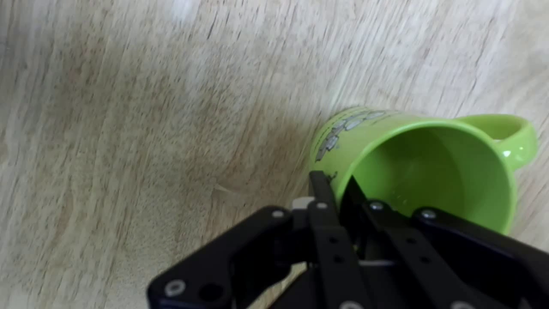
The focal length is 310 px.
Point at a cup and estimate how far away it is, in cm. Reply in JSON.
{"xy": [429, 172], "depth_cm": 20.9}
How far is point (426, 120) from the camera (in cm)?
14.4
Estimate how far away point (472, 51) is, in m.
0.220
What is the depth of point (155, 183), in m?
0.235
